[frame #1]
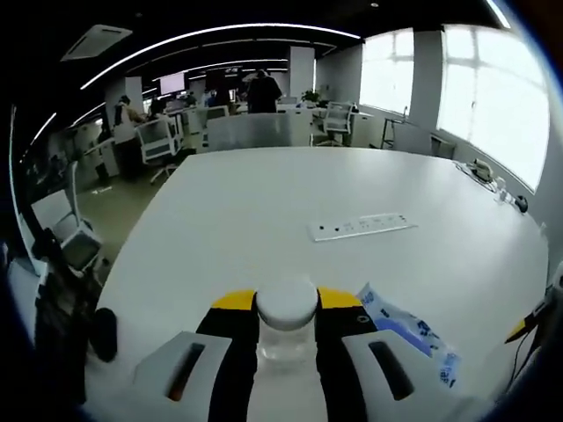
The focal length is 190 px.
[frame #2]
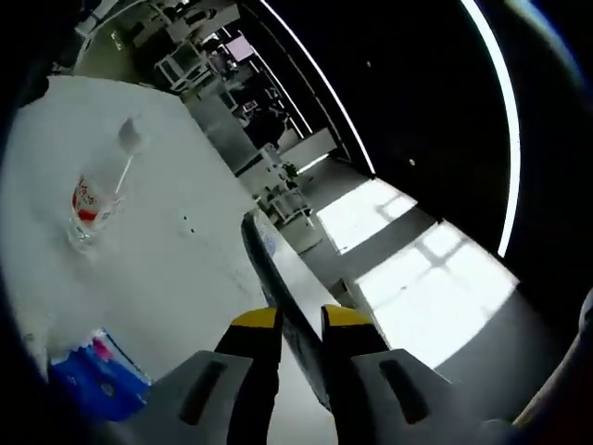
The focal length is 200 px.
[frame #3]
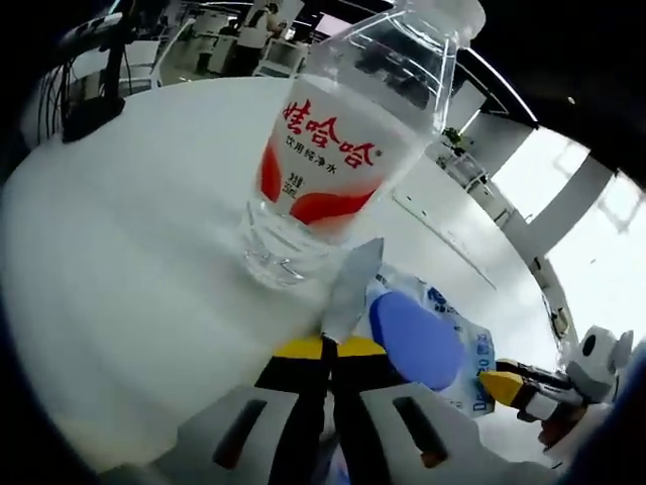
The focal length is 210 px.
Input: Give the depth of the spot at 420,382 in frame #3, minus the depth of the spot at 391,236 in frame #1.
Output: -24.8 cm.
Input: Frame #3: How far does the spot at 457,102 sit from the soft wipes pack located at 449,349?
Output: 601.9 cm.
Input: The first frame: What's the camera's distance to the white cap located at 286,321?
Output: 8.1 cm.
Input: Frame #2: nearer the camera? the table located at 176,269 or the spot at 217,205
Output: The table located at 176,269.
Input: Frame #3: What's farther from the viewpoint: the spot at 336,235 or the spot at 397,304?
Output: The spot at 397,304.
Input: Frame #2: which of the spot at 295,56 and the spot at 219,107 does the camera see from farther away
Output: The spot at 295,56.
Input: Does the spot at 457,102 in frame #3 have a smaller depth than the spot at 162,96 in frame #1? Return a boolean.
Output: False
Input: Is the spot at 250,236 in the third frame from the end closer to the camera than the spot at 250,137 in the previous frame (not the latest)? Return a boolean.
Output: True
